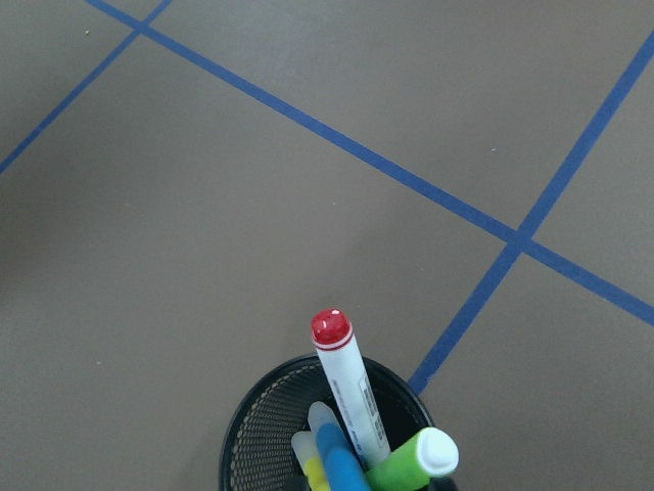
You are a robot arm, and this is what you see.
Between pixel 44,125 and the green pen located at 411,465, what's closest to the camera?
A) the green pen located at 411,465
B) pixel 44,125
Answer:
A
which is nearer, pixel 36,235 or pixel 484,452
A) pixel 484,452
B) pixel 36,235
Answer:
A
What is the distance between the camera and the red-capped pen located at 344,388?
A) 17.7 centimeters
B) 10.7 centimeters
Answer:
A
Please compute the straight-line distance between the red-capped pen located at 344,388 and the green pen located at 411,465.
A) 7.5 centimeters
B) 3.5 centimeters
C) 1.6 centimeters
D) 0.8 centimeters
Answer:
B
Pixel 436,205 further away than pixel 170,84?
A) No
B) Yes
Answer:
A
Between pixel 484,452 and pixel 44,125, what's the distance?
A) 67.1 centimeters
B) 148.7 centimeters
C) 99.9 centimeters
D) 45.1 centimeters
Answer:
D
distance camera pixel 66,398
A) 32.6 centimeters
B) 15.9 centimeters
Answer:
A
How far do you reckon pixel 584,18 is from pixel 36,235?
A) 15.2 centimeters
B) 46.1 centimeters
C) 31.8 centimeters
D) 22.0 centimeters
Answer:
B
